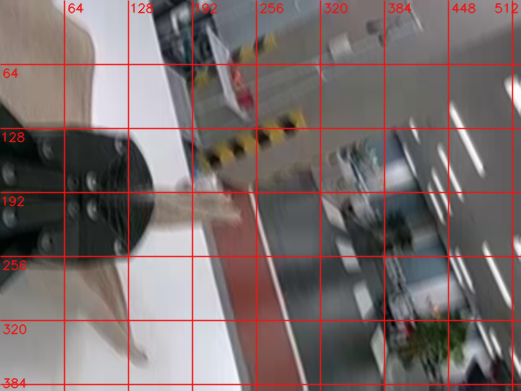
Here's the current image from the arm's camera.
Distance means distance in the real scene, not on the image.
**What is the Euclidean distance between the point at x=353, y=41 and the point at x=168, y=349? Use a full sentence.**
The Euclidean distance from the point at x=353, y=41 to the point at x=168, y=349 measures 2.19 meters.

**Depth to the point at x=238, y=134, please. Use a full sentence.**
Relative to the camera, the point at x=238, y=134 sits at a depth of 2.35 meters.

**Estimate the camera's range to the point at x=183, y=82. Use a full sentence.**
The camera is separated from the point at x=183, y=82 by 2.52 meters.

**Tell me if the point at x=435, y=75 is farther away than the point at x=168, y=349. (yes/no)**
yes

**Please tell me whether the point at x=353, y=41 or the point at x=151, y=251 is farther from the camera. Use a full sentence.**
Of the point at x=353, y=41 and the point at x=151, y=251, the more remote from the camera is the point at x=353, y=41.

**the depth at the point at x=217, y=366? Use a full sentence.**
In camera coordinates, the point at x=217, y=366 has a depth of 0.47 meters.

